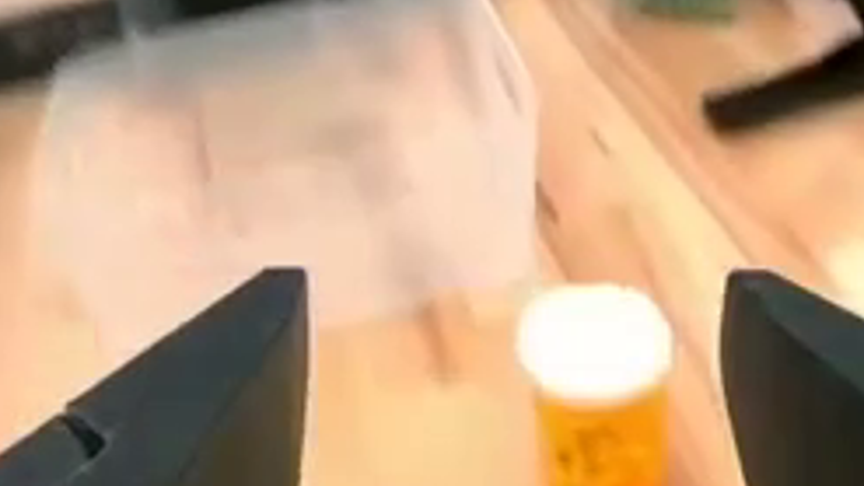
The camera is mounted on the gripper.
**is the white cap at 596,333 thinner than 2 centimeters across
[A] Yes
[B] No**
B

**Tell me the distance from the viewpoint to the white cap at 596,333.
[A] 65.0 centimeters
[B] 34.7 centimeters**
B

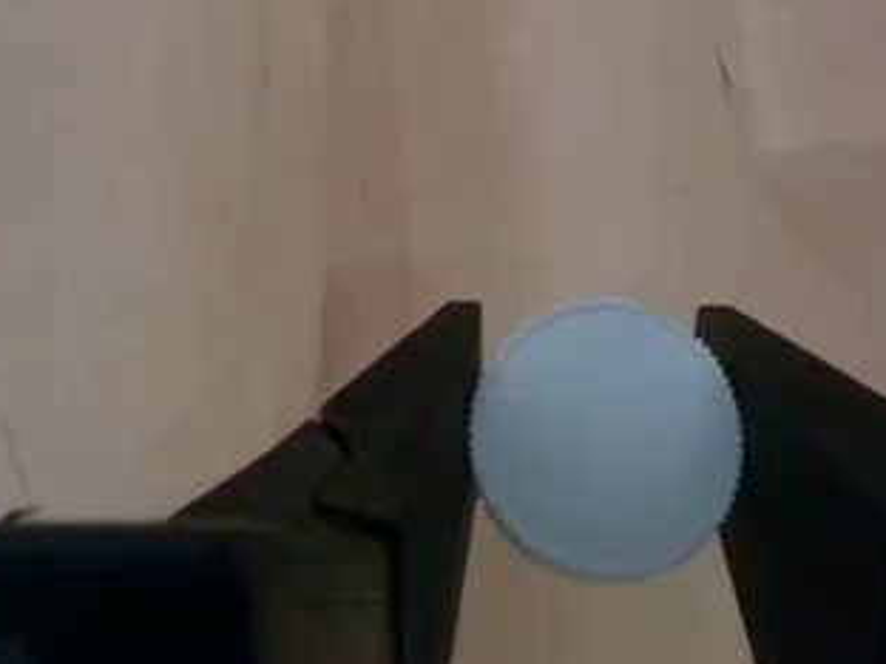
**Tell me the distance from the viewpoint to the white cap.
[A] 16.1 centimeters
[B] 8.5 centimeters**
B

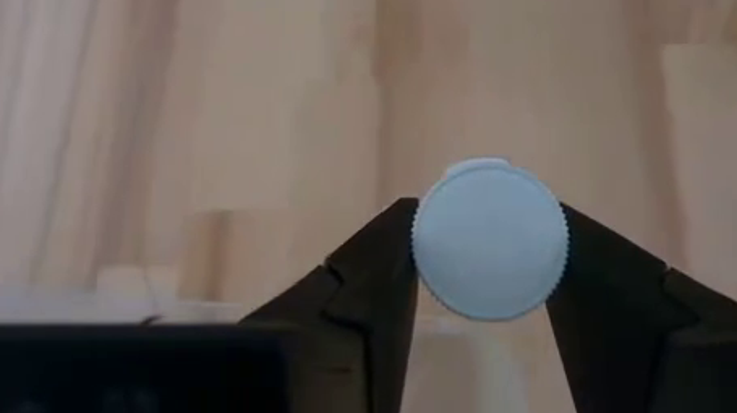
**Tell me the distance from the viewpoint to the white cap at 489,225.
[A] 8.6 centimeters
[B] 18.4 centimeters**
A

